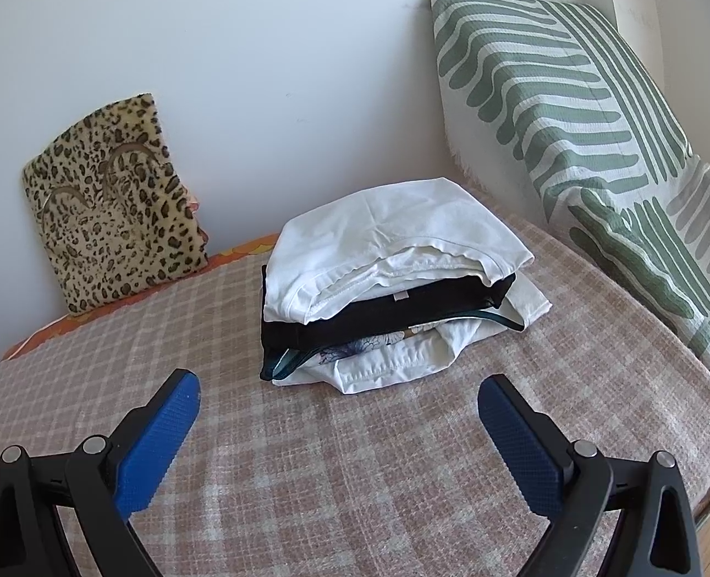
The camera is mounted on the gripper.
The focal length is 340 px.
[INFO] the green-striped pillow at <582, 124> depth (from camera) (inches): 17.9
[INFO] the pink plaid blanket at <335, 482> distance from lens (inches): 9.3
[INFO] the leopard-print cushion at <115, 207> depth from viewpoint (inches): 19.8
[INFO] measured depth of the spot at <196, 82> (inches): 19.2
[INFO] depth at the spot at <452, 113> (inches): 23.1
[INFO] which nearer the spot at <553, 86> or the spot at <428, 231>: spot at <428, 231>
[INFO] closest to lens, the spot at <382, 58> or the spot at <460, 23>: spot at <460, 23>
